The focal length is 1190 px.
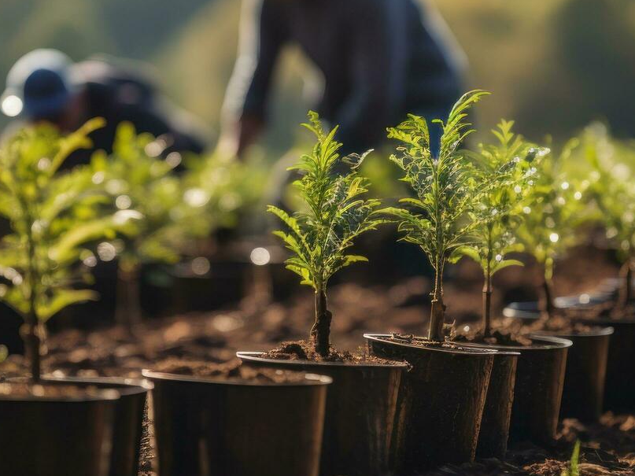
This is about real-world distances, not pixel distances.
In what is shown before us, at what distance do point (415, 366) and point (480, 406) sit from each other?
0.69ft

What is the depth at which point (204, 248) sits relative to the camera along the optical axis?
8.93 m

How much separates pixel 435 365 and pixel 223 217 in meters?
4.60

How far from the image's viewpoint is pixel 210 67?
53404 millimetres

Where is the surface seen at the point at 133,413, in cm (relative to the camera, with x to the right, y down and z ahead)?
(-42, 40, 272)

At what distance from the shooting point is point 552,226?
4.30m

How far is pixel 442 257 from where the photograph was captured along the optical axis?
347 cm

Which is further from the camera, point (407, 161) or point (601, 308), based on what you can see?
point (601, 308)

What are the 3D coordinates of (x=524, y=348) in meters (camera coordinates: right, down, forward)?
(0.63, 0.34, 3.62)

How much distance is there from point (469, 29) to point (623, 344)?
4174 centimetres

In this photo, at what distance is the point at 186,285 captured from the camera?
7251mm

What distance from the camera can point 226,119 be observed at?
9327 millimetres

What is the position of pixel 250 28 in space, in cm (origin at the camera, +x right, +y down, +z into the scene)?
(-49, -154, 869)

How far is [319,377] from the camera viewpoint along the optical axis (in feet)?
9.06

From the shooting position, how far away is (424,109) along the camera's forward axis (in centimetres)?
824

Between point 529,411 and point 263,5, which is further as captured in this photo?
point 263,5

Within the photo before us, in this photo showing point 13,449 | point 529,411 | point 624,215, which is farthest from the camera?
point 624,215

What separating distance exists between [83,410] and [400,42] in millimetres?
5642

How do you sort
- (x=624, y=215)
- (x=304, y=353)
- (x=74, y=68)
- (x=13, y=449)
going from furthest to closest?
(x=74, y=68) > (x=624, y=215) > (x=304, y=353) > (x=13, y=449)

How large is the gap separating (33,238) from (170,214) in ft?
11.5

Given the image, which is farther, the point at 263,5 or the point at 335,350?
the point at 263,5

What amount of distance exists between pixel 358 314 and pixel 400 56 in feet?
6.85

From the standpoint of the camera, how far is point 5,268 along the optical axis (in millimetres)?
3023
